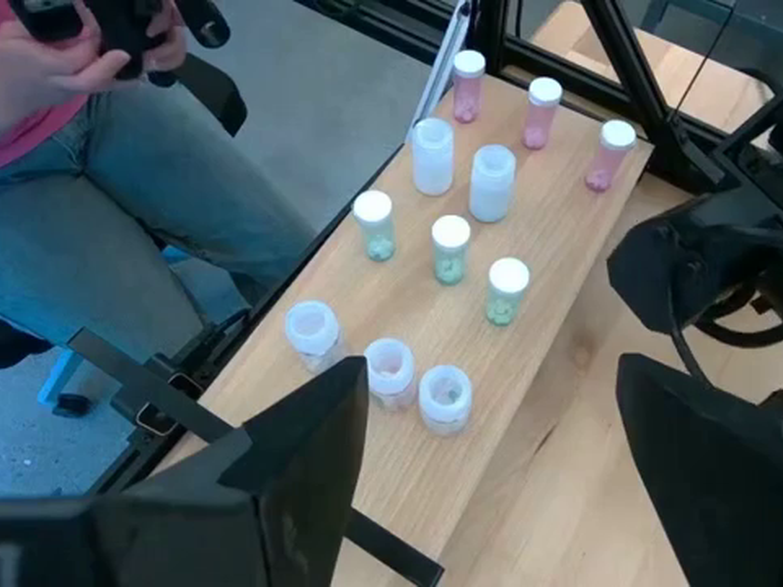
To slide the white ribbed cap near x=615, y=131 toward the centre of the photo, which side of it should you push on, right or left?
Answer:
right
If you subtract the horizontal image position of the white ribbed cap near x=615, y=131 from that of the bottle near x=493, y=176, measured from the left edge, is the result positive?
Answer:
no
